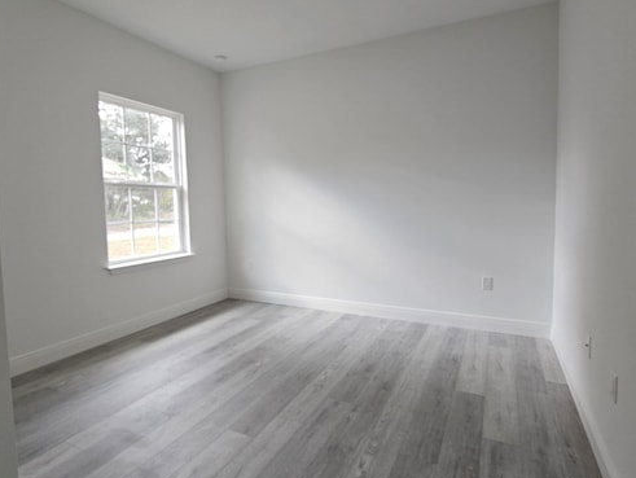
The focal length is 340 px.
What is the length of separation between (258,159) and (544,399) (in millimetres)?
3525

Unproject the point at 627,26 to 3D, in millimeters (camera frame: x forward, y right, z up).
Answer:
(1200, 1202, 825)

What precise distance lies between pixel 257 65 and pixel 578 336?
13.1 ft

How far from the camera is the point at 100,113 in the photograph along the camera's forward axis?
3077 millimetres

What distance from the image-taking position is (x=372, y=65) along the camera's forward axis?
3322 millimetres

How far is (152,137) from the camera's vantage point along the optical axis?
3556mm

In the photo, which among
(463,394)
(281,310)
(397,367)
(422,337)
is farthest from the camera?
(281,310)

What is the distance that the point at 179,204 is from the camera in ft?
12.8

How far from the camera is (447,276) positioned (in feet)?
10.4

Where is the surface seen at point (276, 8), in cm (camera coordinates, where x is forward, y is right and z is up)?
(272, -33, 191)

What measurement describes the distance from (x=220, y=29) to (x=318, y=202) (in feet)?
6.22

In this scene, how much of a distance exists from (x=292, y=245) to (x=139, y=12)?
101 inches

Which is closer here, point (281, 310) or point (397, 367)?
point (397, 367)

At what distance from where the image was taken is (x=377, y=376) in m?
2.39

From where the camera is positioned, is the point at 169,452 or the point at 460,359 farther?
the point at 460,359

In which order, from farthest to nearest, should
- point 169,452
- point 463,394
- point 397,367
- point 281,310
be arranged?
point 281,310 → point 397,367 → point 463,394 → point 169,452

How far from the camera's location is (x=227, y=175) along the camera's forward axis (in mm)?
4330

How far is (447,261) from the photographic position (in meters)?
3.16

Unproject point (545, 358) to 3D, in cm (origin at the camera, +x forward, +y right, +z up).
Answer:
(252, 175, -91)

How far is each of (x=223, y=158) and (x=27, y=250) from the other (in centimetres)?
223

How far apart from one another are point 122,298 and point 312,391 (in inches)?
82.9

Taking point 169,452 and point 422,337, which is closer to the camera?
point 169,452

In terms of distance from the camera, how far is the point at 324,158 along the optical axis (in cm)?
369
